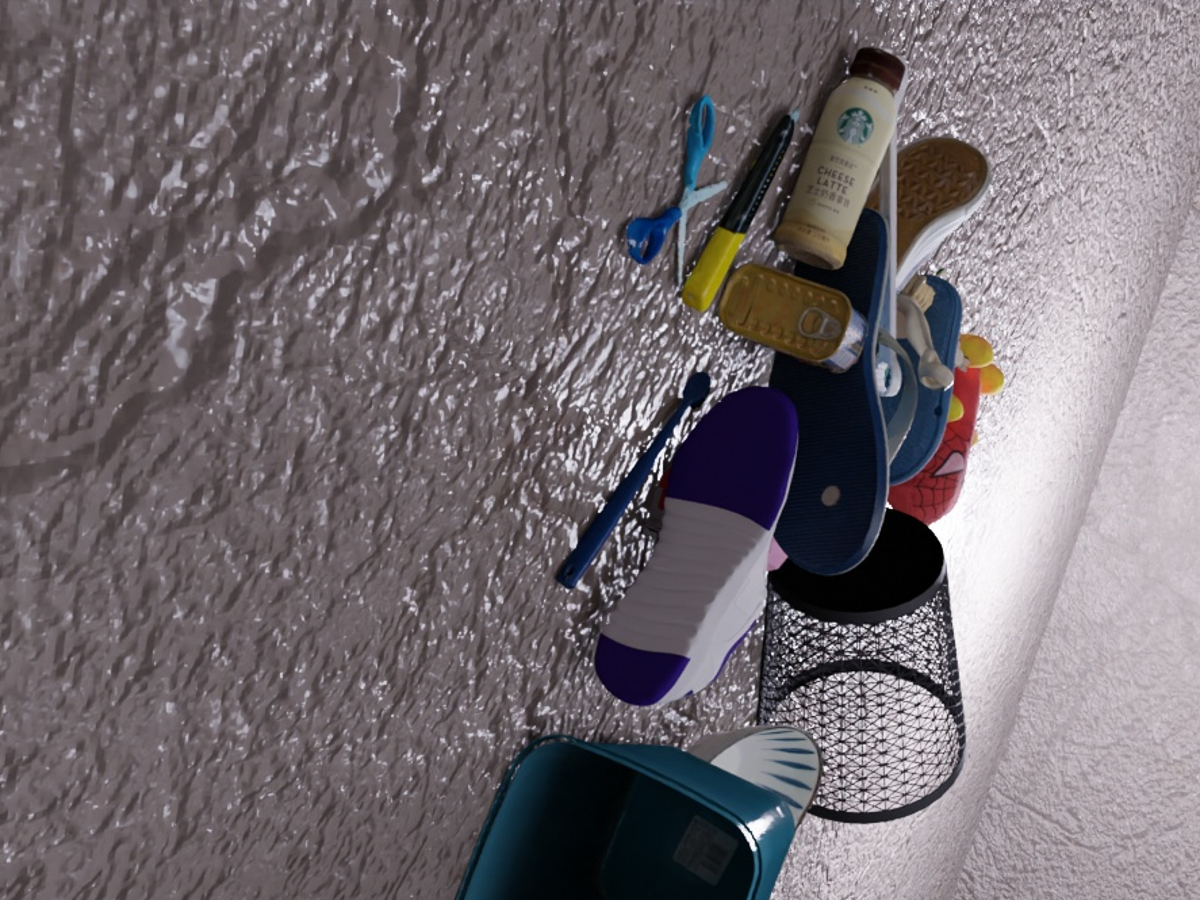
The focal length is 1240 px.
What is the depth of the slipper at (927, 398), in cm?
120.6
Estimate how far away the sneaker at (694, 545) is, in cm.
91.2
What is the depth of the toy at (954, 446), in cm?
136.8
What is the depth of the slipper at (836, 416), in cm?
96.0
